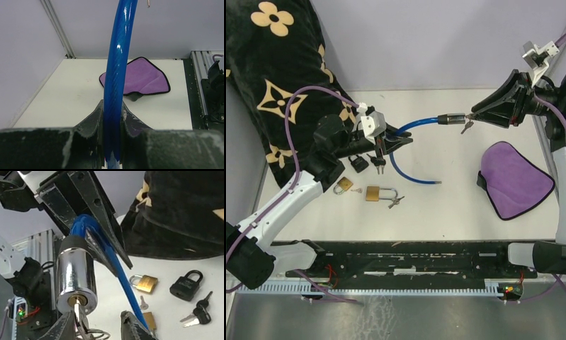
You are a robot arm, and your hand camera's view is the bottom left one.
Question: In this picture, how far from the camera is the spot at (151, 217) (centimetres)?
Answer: approx. 75.7 centimetres

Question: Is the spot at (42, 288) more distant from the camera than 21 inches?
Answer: yes

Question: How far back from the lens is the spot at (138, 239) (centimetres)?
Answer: approx. 84.6 centimetres

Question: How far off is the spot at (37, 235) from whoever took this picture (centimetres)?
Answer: approx. 102.0 centimetres

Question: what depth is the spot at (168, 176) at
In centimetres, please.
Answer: approx. 68.9 centimetres

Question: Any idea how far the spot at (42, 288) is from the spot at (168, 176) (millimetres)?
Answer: approx. 428 millimetres

